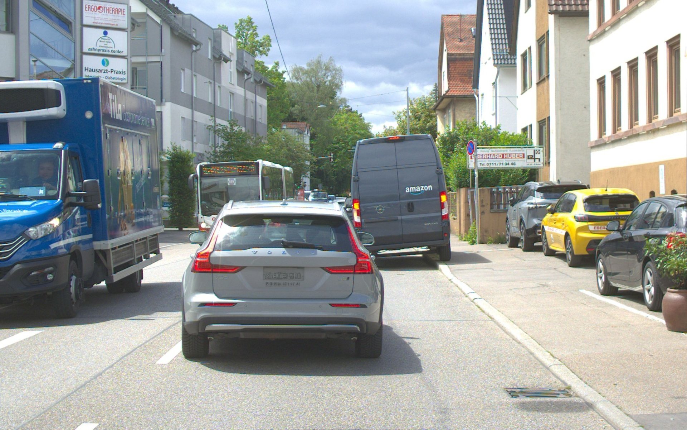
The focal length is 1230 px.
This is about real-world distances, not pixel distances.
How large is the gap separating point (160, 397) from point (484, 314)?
7769mm

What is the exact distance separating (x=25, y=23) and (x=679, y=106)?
95.5 ft

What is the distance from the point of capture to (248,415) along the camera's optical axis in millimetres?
8664

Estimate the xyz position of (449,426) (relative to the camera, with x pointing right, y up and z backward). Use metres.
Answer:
(0.74, -1.45, -8.29)

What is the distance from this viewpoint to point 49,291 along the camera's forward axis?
14.9 m

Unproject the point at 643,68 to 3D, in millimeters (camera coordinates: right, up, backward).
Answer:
(7075, 3303, -28701)

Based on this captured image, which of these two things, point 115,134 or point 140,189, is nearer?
point 115,134

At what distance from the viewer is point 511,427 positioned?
8.25 metres

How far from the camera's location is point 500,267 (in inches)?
960

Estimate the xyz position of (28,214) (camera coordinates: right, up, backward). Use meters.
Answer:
(-3.88, -0.05, -15.18)

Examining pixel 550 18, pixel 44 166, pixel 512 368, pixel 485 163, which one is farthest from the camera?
pixel 550 18

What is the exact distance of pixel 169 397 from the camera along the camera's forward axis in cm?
945

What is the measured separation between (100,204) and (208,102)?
6127cm

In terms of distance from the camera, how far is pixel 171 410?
8.85m

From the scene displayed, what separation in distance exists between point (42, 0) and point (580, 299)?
33890mm

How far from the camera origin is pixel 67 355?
38.8 feet

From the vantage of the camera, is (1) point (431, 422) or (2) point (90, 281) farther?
(2) point (90, 281)

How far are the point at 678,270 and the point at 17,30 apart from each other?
1495 inches

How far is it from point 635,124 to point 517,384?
793 inches

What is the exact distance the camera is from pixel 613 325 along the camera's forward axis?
14129 mm

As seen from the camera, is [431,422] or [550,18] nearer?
[431,422]

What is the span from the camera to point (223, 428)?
321 inches

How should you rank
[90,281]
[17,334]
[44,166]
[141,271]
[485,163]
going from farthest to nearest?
1. [485,163]
2. [141,271]
3. [44,166]
4. [90,281]
5. [17,334]
